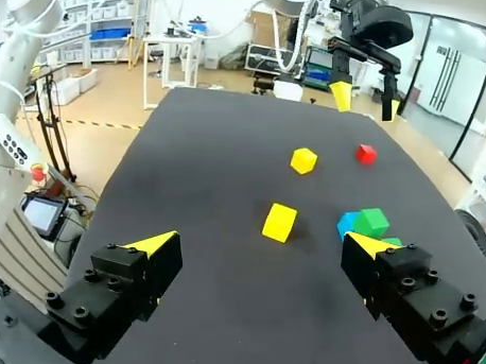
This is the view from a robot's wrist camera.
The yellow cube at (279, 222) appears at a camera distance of 10 inches.
